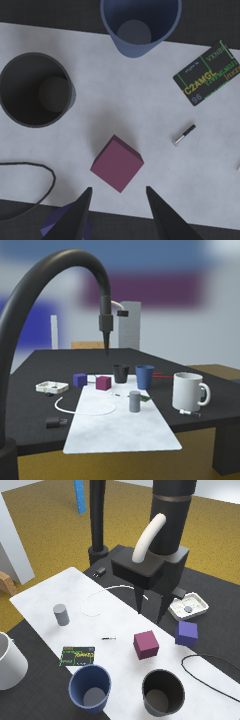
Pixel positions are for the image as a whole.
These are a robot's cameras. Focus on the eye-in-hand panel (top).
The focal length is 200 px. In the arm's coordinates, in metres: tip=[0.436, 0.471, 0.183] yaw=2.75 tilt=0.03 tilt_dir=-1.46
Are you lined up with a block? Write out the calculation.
Block: pixel (117, 164)
Spot straight below the gripper: (118, 157)
Offset right in the picture: about -0.002 m
Offset up in the picture: about -0.007 m
Picture right, in the arm's axes = (cos(yaw), sin(yaw)) = (cos(2.75), sin(2.75)) = (-0.924, 0.382)
Picture up, in the arm's axes = (-sin(yaw), cos(yaw)) = (-0.382, -0.924)
Move = offset right * picture right + offset up * picture up = -0.002 * (-0.924, 0.382) + (-0.007) * (-0.382, -0.924) = (0.005, 0.006) m
Goal = tip + move = (0.436, 0.471) + (0.005, 0.006) = (0.441, 0.477) m
Length of the move = sqrt(0.005^2 + 0.006^2) = 0.008 m
Lined up (within 0.02 m)? 0.008 < 0.02, so yes
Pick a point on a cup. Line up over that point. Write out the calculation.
Cup: pixel (35, 90)
Spot straight below the gripper: (118, 157)
Offset right in the picture: about -0.116 m
Offset up in the picture: about 0.087 m
Picture right, in the arm's axes = (cos(yaw), sin(yaw)) = (cos(2.75), sin(2.75)) = (-0.924, 0.382)
Picture up, in the arm's axes = (-sin(yaw), cos(yaw)) = (-0.382, -0.924)
Move = offset right * picture right + offset up * picture up = -0.116 * (-0.924, 0.382) + 0.087 * (-0.382, -0.924) = (0.074, -0.125) m
Goal = tip + move = (0.436, 0.471) + (0.074, -0.125) = (0.510, 0.346) m
Length of the move = sqrt(0.074^2 + (-0.125)^2) = 0.145 m
Lined up to begin with (within 0.02 m)? 0.145 >= 0.02, so no
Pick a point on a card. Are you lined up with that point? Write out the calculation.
Card: pixel (207, 73)
Spot straight below the gripper: (118, 157)
Offset right in the picture: about 0.128 m
Offset up in the picture: about 0.109 m
Picture right, in the arm's axes = (cos(yaw), sin(yaw)) = (cos(2.75), sin(2.75)) = (-0.924, 0.382)
Picture up, in the arm's axes = (-sin(yaw), cos(yaw)) = (-0.382, -0.924)
Move = offset right * picture right + offset up * picture up = 0.128 * (-0.924, 0.382) + 0.109 * (-0.382, -0.924) = (-0.160, -0.052) m
Goal = tip + move = (0.436, 0.471) + (-0.160, -0.052) = (0.276, 0.419) m
Length of the move = sqrt((-0.160)^2 + (-0.052)^2) = 0.168 m
Lined up (within 0.02 m)? 0.168 >= 0.02, so no
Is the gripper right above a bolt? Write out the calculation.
Bolt: pixel (183, 135)
Spot straight below the gripper: (118, 157)
Offset right in the picture: about 0.092 m
Offset up in the picture: about 0.021 m
Picture right, in the arm's axes = (cos(yaw), sin(yaw)) = (cos(2.75), sin(2.75)) = (-0.924, 0.382)
Picture up, in the arm's axes = (-sin(yaw), cos(yaw)) = (-0.382, -0.924)
Move = offset right * picture right + offset up * picture up = 0.092 * (-0.924, 0.382) + 0.021 * (-0.382, -0.924) = (-0.093, 0.016) m
Goal = tip + move = (0.436, 0.471) + (-0.093, 0.016) = (0.343, 0.487) m
Length of the move = sqrt((-0.093)^2 + 0.016^2) = 0.094 m
Lined up (within 0.02 m)? 0.094 >= 0.02, so no
